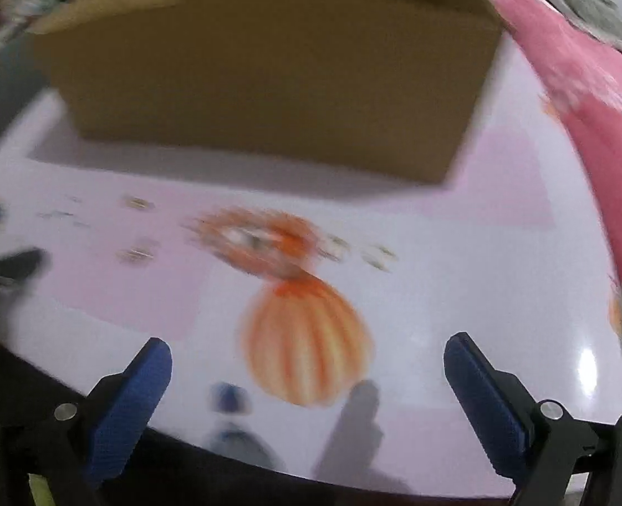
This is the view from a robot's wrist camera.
depth at the spot at pixel (465,431): 13 centimetres
camera depth of the spot at pixel (315,420): 14 centimetres
the spot at pixel (164,422) camera distance: 13 centimetres
the spot at pixel (104,226) range from camera: 19 centimetres
distant one of the spot at pixel (571,107), the spot at pixel (134,14): the spot at pixel (571,107)
